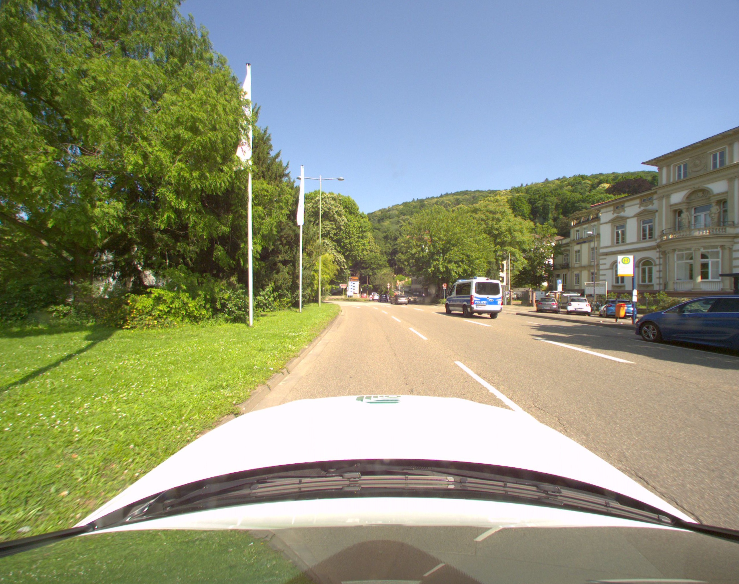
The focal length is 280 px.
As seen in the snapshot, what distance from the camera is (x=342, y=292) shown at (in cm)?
7995

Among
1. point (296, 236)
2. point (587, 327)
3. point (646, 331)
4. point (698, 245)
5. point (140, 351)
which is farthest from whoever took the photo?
point (698, 245)

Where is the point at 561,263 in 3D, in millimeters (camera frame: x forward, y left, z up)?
(58022, -39278, 5640)

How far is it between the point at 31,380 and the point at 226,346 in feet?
10.3

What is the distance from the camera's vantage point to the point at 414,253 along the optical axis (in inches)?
1750

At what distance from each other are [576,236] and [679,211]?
2626 cm

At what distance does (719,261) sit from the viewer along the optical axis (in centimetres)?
2267

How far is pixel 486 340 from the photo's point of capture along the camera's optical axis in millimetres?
8410

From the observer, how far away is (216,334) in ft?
29.5

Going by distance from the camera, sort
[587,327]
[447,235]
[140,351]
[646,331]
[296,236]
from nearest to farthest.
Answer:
[140,351], [646,331], [587,327], [296,236], [447,235]

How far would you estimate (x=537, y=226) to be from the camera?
57.6m

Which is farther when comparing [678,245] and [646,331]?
[678,245]

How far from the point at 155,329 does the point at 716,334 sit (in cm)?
1617

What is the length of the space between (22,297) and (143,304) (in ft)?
12.5

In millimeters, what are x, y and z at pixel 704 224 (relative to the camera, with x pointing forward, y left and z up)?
(24277, -28977, 5682)

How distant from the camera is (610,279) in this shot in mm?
31713

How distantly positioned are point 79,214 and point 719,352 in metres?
16.3

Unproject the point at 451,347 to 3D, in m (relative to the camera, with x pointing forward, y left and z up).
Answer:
(7.62, -2.12, -1.55)

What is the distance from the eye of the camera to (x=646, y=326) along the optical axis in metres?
9.09

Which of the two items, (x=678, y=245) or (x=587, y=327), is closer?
(x=587, y=327)

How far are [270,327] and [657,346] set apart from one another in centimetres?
1210

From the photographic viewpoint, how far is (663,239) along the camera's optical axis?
2531 cm

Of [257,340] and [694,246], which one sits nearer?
[257,340]
